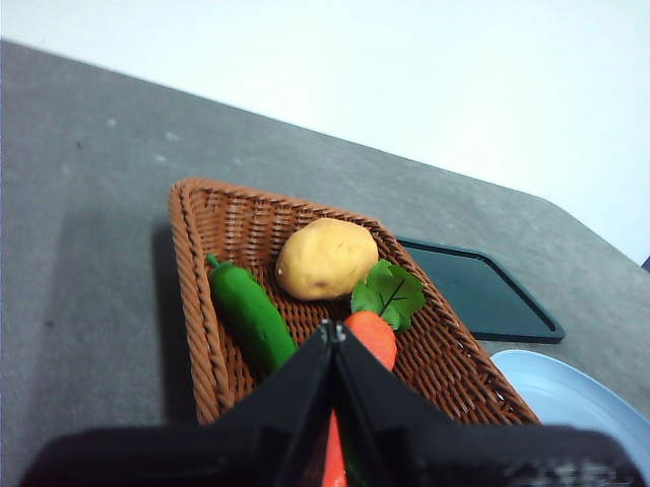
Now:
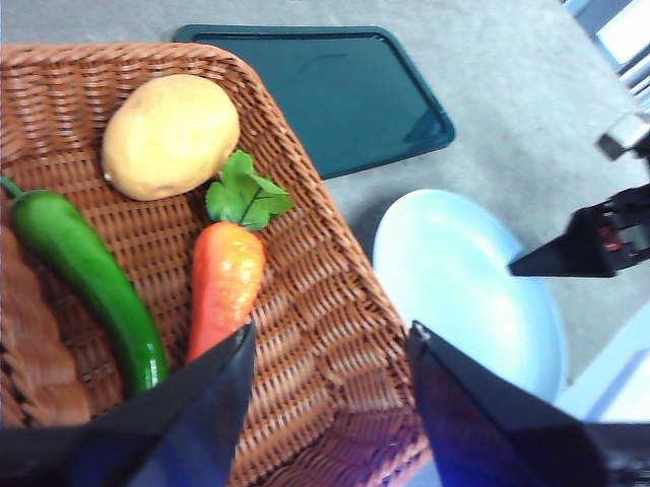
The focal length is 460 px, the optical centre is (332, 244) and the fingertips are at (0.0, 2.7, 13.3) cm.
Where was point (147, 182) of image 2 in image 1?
[310, 274]
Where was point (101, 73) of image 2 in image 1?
[286, 214]
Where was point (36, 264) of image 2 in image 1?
[219, 320]
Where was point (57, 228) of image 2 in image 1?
[243, 285]
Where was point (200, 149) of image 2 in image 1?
[352, 258]
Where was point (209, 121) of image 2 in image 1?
[360, 241]
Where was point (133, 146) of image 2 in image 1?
[307, 245]
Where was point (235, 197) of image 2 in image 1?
[375, 297]
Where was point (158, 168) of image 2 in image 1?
[321, 264]
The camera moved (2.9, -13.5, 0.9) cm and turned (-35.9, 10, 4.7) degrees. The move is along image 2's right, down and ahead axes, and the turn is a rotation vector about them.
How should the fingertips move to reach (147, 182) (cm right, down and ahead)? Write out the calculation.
Match in image 1: (310, 274)
Lens distortion: small
Corrected for the turn = (310, 274) rotated by (35.9, -10, -4.7) degrees = (203, -43)
Shift in y = -43 − 182 = -225 px
Pixels from centre = -43 − 244 = -287 px
Depth = (focal length × move down − pixels from centre × move ahead) ÷ shift = (460 × (-13.5) − (-287) × 0.9) ÷ (-225) = (-6210 − (-258.3)) ÷ (-225) = -5951.7 ÷ (-225) = 26.5 cm
Right of the camera = (x − centre x) × depth ÷ focal length = (147 − 332) × 26.5 ÷ 460 = -10.7 cm
Down from the camera = (y − centre y) × depth ÷ focal length = (182 − 244) × 26.5 ÷ 460 = -3.6 cm
From the fingertips = (right, down, depth) − fingertips = (-10.7, -3.6, 26.5) − (0.0, 2.7, 13.3) = (-10.7, -6.3, 13.2) cm
Between the fingers? no
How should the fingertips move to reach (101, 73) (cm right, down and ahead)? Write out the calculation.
Match in image 1: (286, 214)
Lens distortion: small
Corrected for the turn = (286, 214) rotated by (35.9, -10, -4.7) degrees = (155, -137)
Shift in y = -137 − 73 = -210 px
Pixels from centre = -137 − 244 = -381 px
Depth = (focal length × move down − pixels from centre × move ahead) ÷ shift = (460 × (-13.5) − (-381) × 0.9) ÷ (-210) = (-6210 − (-342.9)) ÷ (-210) = -5867.1 ÷ (-210) = 27.9 cm
Right of the camera = (x − centre x) × depth ÷ focal length = (101 − 332) × 27.9 ÷ 460 = -14.0 cm
Down from the camera = (y − centre y) × depth ÷ focal length = (73 − 244) × 27.9 ÷ 460 = -10.4 cm
From the fingertips = (right, down, depth) − fingertips = (-14.0, -10.4, 27.9) − (0.0, 2.7, 13.3) = (-14.0, -13.1, 14.6) cm
Between the fingers? no
